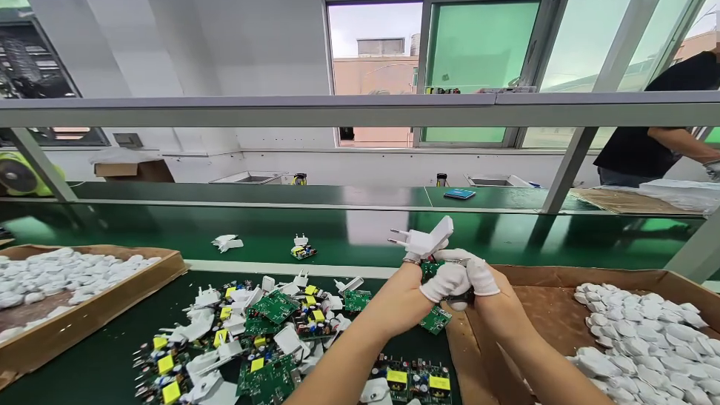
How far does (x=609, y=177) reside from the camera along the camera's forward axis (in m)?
1.274

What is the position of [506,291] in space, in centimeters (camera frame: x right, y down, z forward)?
(12.4, 9.9, 18.3)

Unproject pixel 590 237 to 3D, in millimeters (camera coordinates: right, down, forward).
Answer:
(1542, 310, 1413)

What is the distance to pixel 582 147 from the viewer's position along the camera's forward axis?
682mm

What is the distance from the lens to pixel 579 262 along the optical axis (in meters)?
1.699

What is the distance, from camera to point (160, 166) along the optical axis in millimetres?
2848

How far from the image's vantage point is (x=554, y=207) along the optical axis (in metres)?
0.803

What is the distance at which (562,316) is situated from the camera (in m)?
0.361

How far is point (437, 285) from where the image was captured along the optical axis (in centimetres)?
17.2

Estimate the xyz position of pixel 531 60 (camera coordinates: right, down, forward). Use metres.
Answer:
(1.396, -1.529, 1.785)

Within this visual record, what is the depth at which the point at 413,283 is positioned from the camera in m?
0.192

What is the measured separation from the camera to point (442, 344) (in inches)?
12.84
